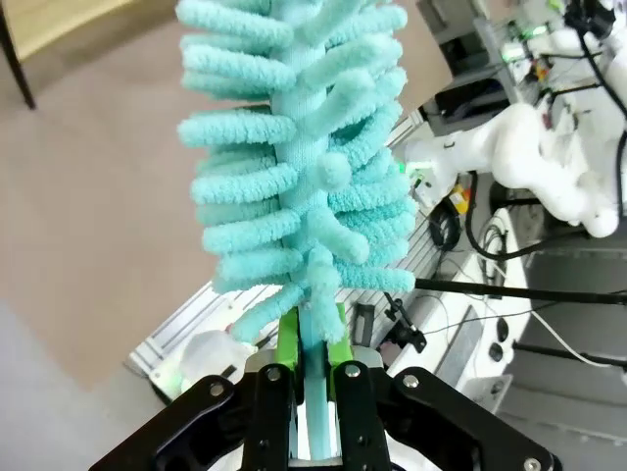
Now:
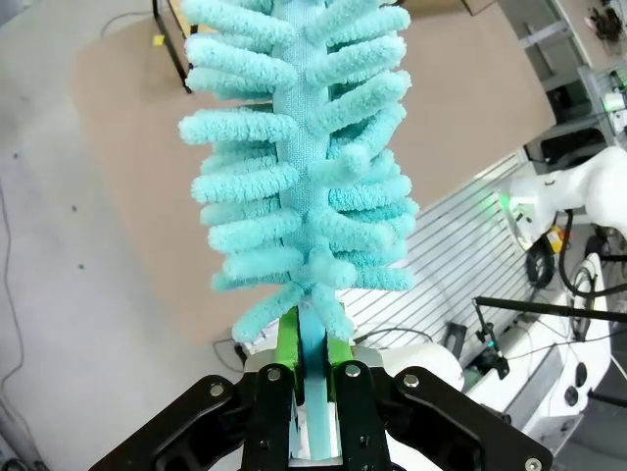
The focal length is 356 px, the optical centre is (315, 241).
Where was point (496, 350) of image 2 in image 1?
[409, 325]
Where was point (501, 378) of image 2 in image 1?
[419, 351]
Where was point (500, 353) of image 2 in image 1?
[413, 327]
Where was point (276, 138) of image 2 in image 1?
moved
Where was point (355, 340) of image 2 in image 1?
[256, 344]
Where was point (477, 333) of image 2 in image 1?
[386, 311]
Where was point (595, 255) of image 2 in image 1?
[503, 210]
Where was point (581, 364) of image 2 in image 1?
[501, 320]
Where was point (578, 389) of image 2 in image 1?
[501, 344]
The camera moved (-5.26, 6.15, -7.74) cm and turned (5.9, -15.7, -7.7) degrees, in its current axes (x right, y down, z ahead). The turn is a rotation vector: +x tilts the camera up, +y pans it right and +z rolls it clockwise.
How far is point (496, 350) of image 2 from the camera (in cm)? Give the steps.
In image 1: (409, 325)
Lens distortion: too large to triangulate
Depth: about 89.1 cm
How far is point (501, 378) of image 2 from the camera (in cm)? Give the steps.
In image 1: (419, 351)
Lens distortion: too large to triangulate
Depth: about 86.7 cm
